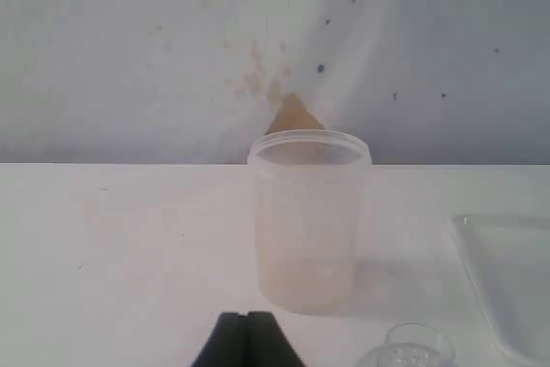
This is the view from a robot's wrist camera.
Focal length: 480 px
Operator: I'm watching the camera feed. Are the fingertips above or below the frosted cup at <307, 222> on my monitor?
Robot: below
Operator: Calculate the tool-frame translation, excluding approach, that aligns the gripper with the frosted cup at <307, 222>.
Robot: 0.052 meters right / 0.065 meters down
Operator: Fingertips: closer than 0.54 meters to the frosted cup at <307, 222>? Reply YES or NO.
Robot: YES
